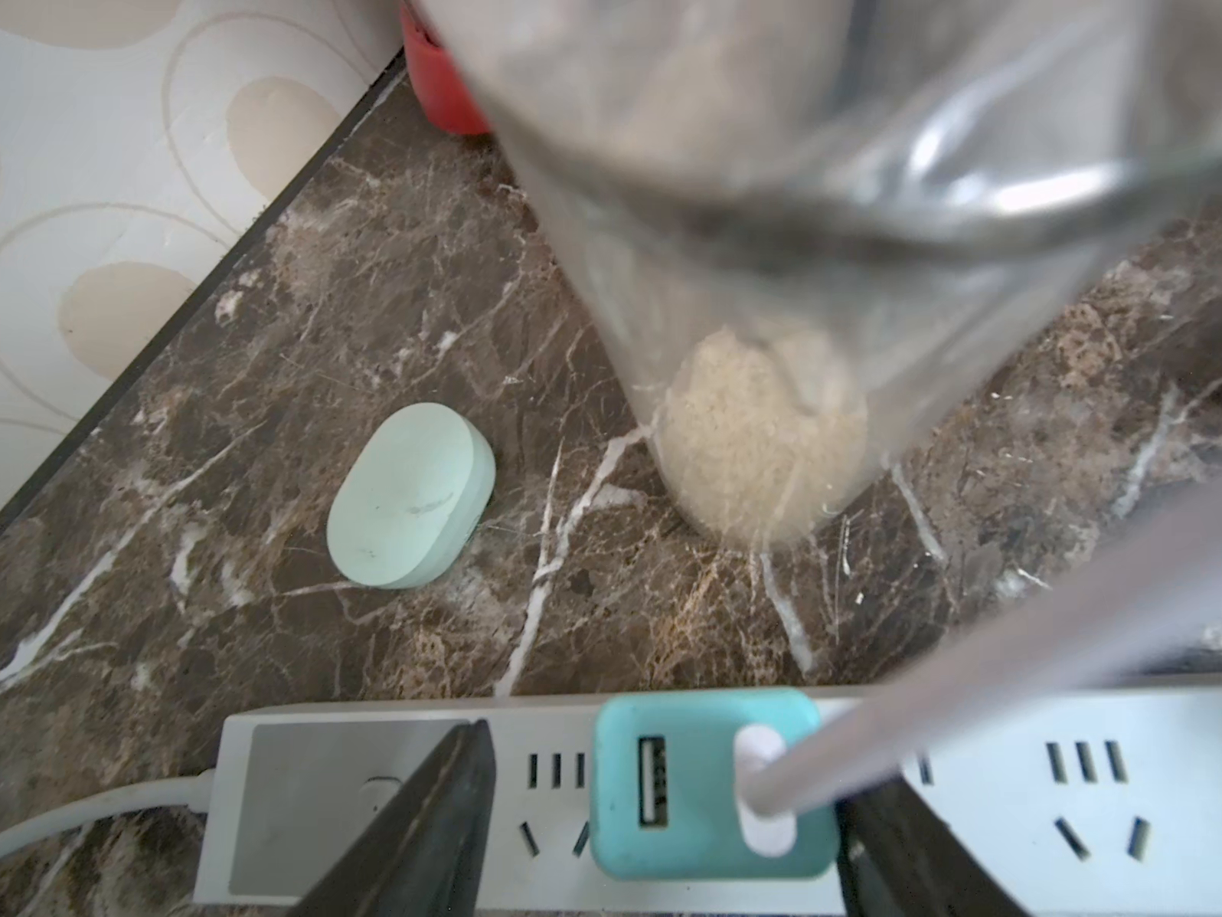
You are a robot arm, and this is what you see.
Is the mint case at pixel x=410, y=494 narrow enough to go between the gripper's fingers at their full opening of 2.9cm?
Answer: no
Along the horizontal axis of the image, is the mint case at pixel x=410, y=494 left or right of the teal charger?
Answer: left
If someone dragged the teal charger to the mint case at pixel x=410, y=494, would that drag bring the object closer to the camera or farther from it?
Answer: farther
relative to the teal charger, is the mint case at pixel x=410, y=494 down or up in the photo
Answer: up
